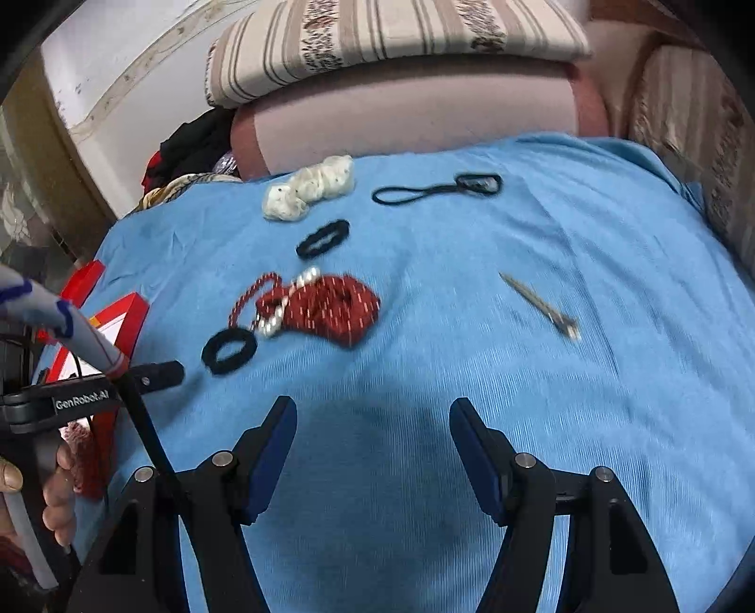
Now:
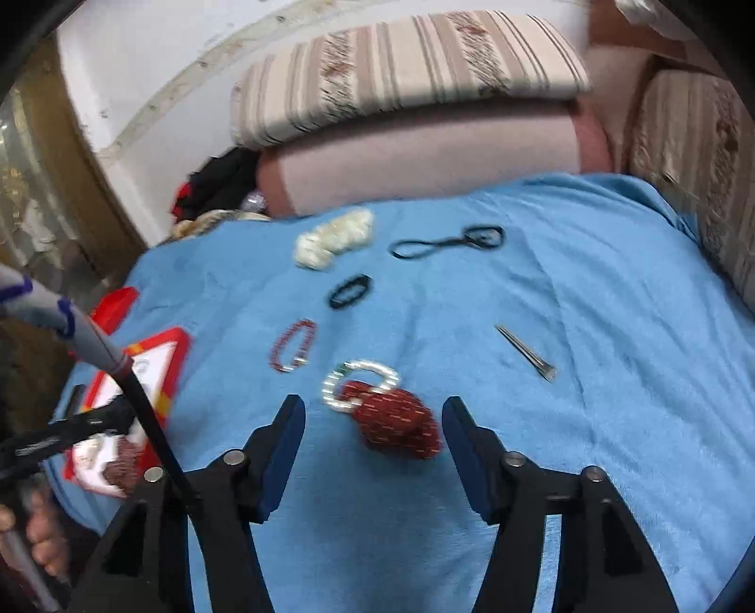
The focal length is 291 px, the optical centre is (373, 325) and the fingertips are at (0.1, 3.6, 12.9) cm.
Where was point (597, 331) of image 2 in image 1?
[619, 284]
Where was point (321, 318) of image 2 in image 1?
[290, 270]
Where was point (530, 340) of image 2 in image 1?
[543, 291]
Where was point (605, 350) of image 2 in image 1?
[630, 306]
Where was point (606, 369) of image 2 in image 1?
[634, 327]
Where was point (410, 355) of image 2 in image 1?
[398, 307]
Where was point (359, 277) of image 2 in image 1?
[335, 224]
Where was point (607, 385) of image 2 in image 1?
[636, 344]
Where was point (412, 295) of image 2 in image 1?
[398, 241]
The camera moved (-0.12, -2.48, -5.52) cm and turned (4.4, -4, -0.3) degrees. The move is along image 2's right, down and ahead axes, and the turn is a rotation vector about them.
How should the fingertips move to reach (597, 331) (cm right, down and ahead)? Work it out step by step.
Same point in image 1: (619, 284)
Lens distortion: too large to triangulate
Depth by eye: about 21.2 cm
Right of the camera: about 21.0 cm
Down from the camera: about 0.5 cm
From the fingertips = (right, down, depth) - fingertips = (21.0, 0.5, 21.2) - (0.1, 3.6, 12.9) = (20.9, -3.1, 8.3) cm
Is that point where the fingertips would close? no
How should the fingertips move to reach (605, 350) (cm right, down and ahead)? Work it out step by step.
Same point in image 1: (630, 306)
Lens distortion: too large to triangulate
Depth by eye: about 19.9 cm
Right of the camera: about 20.9 cm
Down from the camera: about 2.2 cm
From the fingertips = (right, down, depth) - fingertips = (20.9, 2.2, 19.9) - (0.1, 3.6, 12.9) = (20.8, -1.4, 7.0) cm
Is that point where the fingertips would close? no
